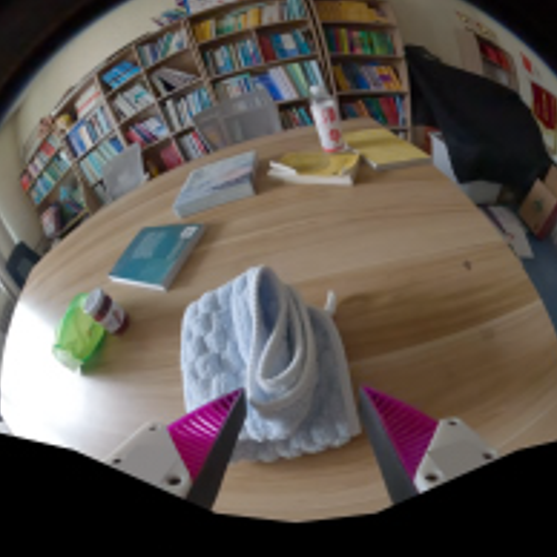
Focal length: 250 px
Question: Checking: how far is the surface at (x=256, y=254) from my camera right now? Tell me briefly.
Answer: The surface at (x=256, y=254) sits 448 millimeters from the camera.

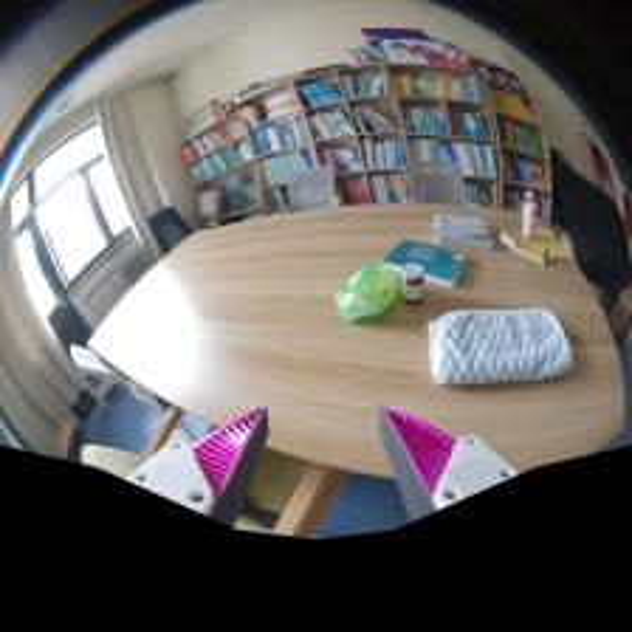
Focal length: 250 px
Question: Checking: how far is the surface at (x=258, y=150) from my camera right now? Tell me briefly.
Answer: The surface at (x=258, y=150) sits 2012 millimeters from the camera.

